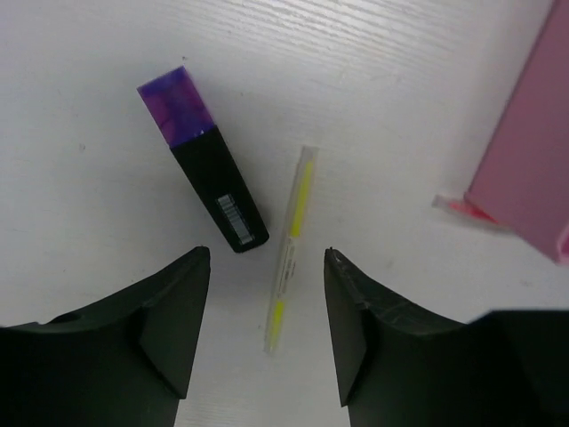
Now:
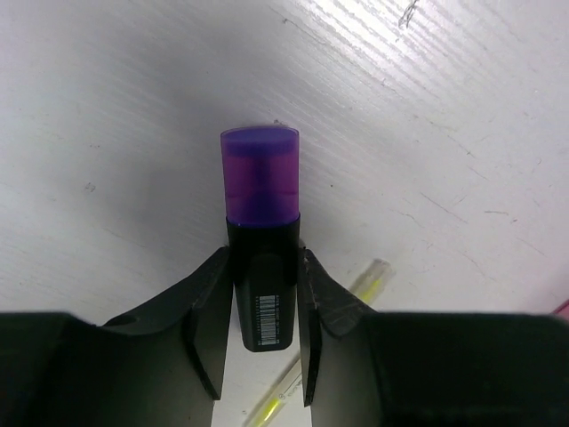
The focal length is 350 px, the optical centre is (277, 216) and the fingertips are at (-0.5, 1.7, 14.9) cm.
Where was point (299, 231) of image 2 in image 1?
[221, 137]
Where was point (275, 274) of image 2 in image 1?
[218, 175]
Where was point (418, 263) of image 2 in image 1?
[339, 141]
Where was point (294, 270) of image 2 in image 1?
[234, 171]
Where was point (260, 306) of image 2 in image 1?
[222, 208]
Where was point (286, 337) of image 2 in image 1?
[260, 231]
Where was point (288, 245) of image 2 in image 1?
[216, 149]
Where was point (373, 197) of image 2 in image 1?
[277, 94]
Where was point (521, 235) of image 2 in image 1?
[412, 91]
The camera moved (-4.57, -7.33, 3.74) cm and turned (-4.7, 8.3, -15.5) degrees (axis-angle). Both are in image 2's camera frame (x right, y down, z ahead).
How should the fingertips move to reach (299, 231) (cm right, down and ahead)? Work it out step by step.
Match in image 1: (221, 137)
Lens distortion: small
With the camera's turn undone = (221, 137) rotated by (4.7, -8.3, 15.5) degrees = (195, 84)
Shift in y = 84 - 231 = -147 px
Pixels from centre = 84 - 216 = -132 px
Depth = (focal length * move down - pixels from centre * move ahead) / shift = (350 * (-7.33) - (-132) * 3.74) / (-147) = (-2565.5 - (-493.68)) / (-147) = -2071.82 / (-147) = 14.1 cm
Right of the camera = (x - centre x) * depth / focal length = (299 - 277) * 14.1 / 350 = 0.9 cm
Down from the camera = (y - centre y) * depth / focal length = (231 - 216) * 14.1 / 350 = 0.6 cm
Offset = (right, down, depth) - fingertips = (0.9, 0.6, 14.1) - (-0.5, 1.7, 14.9) = (1.4, -1.1, -0.8) cm
Between the fingers? maybe
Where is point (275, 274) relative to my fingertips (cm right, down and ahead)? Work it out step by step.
Match in image 1: (218, 175)
Lens distortion: small
With the camera's turn undone = (218, 175) rotated by (4.7, -8.3, 15.5) degrees = (181, 122)
Shift in y = 122 - 274 = -152 px
Pixels from centre = 122 - 216 = -94 px
Depth = (focal length * move down - pixels from centre * move ahead) / shift = (350 * (-7.33) - (-94) * 3.74) / (-152) = (-2565.5 - (-351.56)) / (-152) = -2213.94 / (-152) = 14.6 cm
Right of the camera = (x - centre x) * depth / focal length = (275 - 277) * 14.6 / 350 = -0.1 cm
Down from the camera = (y - centre y) * depth / focal length = (274 - 216) * 14.6 / 350 = 2.4 cm
Offset = (right, down, depth) - fingertips = (-0.1, 2.4, 14.6) - (-0.5, 1.7, 14.9) = (0.4, 0.7, -0.3) cm
Between the fingers? yes
